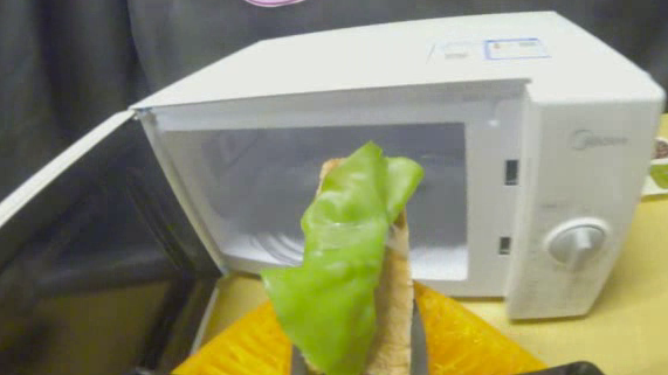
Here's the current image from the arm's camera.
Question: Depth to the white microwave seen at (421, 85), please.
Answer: Close to 21.3cm.

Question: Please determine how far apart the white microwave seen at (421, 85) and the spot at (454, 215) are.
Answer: I'd say 22.1cm.

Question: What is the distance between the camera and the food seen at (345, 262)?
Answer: Roughly 10.9cm.

